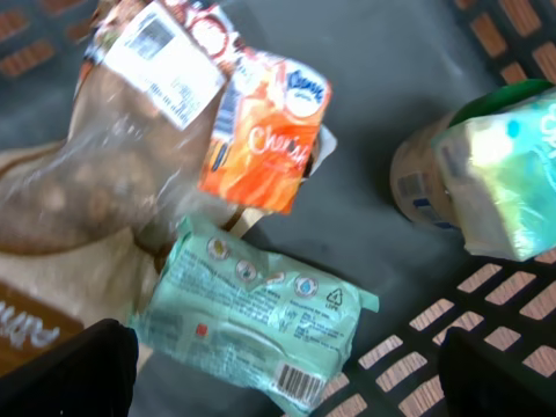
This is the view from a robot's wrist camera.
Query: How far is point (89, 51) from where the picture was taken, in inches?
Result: 6.6 inches
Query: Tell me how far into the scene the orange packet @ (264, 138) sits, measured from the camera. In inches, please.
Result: 7.0 inches
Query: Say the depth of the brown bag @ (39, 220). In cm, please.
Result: 17.7 centimetres
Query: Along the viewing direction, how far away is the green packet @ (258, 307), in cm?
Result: 19.7 centimetres
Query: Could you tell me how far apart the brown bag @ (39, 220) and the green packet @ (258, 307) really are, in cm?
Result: 11.4 centimetres
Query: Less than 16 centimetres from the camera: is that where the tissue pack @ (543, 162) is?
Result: yes
